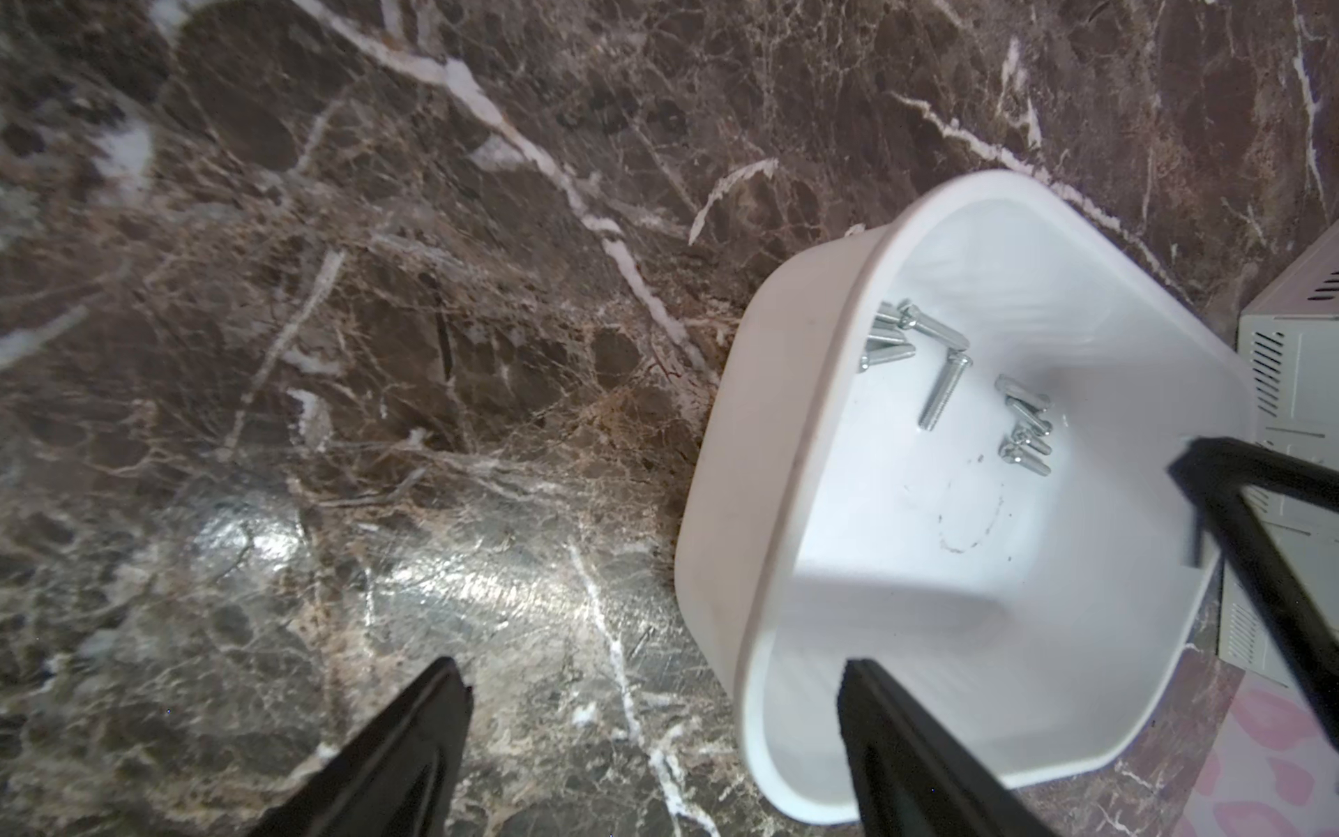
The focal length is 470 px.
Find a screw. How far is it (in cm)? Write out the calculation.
Pixel: (959, 361)
Opposite edges: (919, 426), (963, 353)
Apparent span = sqrt((963 - 919)^2 + (426 - 353)^2) = 85 px
Actual span: about 3.6 cm
Distance from the camera = focal length * actual span / apparent span = 470 * 3.6 / 85 = 19.9 cm
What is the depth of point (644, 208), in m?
0.142
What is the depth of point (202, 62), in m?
0.099
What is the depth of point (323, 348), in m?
0.116
